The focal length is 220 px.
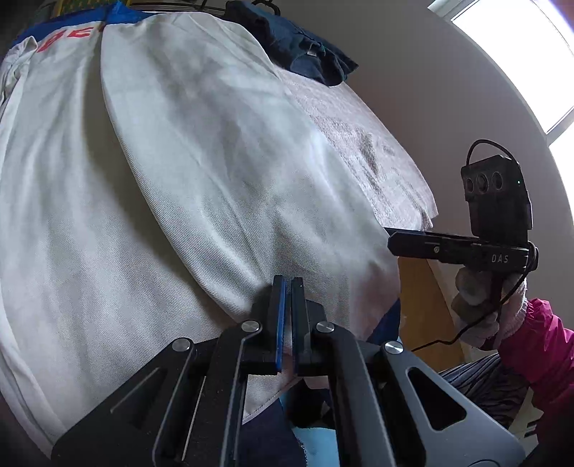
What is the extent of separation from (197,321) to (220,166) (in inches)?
3.95

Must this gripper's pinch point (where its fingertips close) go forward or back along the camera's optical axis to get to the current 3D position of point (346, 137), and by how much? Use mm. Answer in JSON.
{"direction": "forward", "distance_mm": 165}

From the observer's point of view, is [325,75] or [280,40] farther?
[325,75]

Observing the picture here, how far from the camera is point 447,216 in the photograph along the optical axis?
896mm

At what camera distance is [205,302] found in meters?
0.118

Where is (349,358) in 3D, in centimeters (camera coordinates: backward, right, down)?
(-6.3, 2.1, 4.4)

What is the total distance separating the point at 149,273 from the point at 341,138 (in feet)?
0.918

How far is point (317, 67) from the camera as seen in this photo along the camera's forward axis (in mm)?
378

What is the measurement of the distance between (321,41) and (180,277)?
600mm

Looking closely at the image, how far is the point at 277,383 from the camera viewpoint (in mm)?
114

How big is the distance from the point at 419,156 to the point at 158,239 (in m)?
1.143

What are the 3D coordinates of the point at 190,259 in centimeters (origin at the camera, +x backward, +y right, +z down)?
(-11.1, -5.3, 1.7)

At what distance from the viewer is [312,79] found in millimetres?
382

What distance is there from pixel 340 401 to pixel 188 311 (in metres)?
0.096

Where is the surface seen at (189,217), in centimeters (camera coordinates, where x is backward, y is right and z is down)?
(-11.5, -5.5, -0.6)

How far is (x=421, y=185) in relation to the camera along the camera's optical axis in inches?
17.29

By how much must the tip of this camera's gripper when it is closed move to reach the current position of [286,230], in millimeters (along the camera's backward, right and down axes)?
(-15, -1, -33)

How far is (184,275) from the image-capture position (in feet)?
0.388

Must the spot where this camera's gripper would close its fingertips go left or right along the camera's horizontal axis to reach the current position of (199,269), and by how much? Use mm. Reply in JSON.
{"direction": "left", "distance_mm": 48}

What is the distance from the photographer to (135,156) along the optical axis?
0.355 feet

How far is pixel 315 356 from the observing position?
0.232 feet

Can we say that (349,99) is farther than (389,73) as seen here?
No

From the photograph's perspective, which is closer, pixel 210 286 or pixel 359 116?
pixel 210 286

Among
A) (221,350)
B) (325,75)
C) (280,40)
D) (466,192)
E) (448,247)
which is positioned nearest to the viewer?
(221,350)

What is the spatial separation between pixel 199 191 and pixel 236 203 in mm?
25

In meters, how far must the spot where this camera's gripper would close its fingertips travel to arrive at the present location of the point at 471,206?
0.220

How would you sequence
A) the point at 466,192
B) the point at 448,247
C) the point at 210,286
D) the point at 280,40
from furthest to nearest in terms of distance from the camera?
the point at 280,40 > the point at 466,192 > the point at 448,247 > the point at 210,286
